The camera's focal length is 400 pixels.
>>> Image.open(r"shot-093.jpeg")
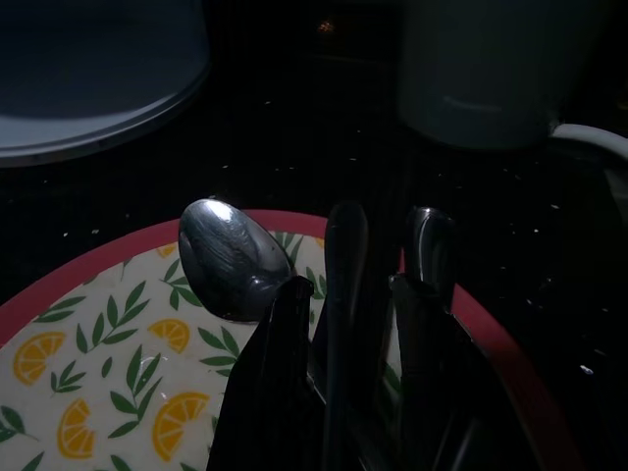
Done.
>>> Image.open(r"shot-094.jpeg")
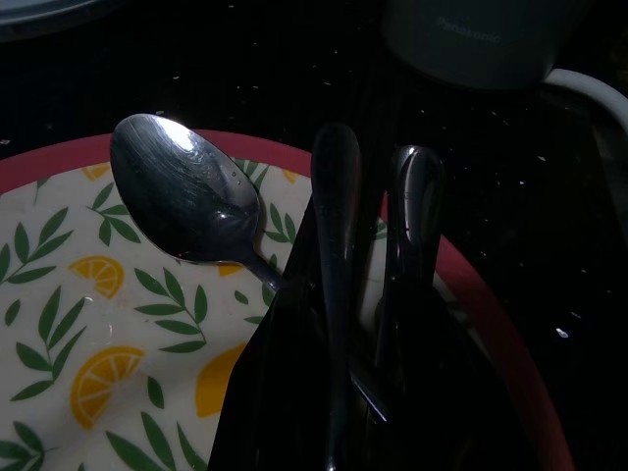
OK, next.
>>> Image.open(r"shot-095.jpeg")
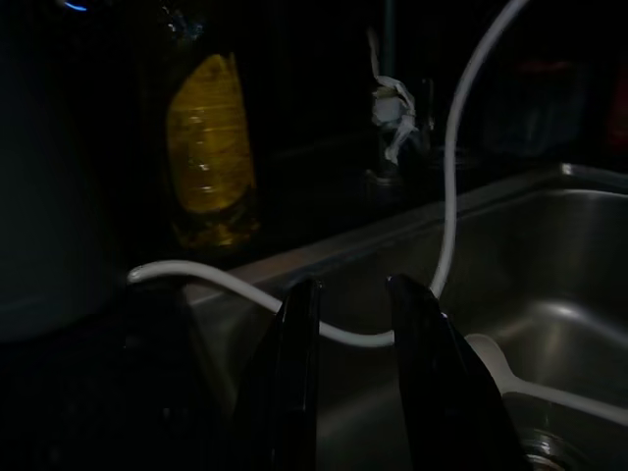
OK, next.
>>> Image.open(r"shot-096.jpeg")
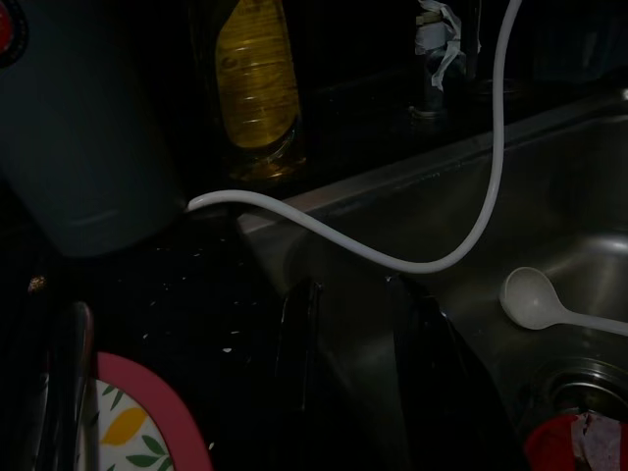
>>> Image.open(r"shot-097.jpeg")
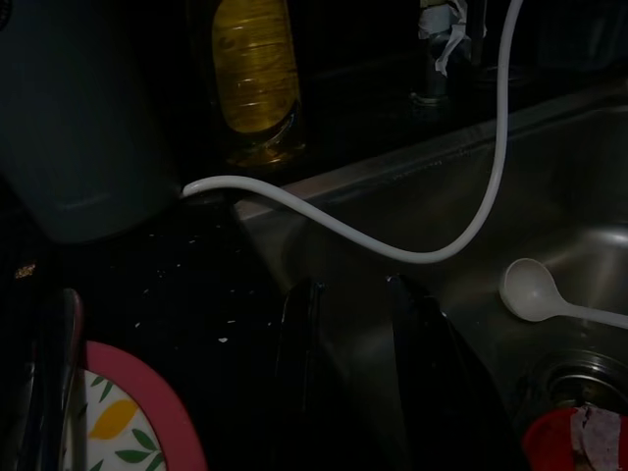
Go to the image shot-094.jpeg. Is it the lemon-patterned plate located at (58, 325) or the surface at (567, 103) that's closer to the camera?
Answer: The lemon-patterned plate located at (58, 325).
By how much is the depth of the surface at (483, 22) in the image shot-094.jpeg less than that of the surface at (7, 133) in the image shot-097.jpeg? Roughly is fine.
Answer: 4 centimeters.
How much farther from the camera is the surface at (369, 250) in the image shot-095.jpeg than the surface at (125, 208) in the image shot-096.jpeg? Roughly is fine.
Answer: 11 centimeters.
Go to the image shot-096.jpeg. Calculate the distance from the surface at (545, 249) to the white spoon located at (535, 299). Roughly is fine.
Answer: Approx. 8 centimeters.
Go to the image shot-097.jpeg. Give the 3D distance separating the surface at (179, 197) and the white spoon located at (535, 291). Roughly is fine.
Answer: Approx. 38 centimeters.
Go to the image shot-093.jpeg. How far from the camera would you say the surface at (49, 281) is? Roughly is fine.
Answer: Approx. 17 centimeters.
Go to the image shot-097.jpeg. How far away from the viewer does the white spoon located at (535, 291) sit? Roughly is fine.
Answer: Approx. 43 centimeters.
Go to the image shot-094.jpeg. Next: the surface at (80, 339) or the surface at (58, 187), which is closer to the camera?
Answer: The surface at (80, 339).
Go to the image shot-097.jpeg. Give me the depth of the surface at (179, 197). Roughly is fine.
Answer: Approx. 31 centimeters.
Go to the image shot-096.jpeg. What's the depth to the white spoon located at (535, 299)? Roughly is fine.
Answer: Approx. 43 centimeters.
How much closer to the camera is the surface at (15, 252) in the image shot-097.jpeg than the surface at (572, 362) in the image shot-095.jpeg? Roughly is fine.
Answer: 18 centimeters.
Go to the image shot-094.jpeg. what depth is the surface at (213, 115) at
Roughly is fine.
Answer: Approx. 19 centimeters.
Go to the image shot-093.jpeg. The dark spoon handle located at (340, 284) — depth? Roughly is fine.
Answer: Approx. 14 centimeters.
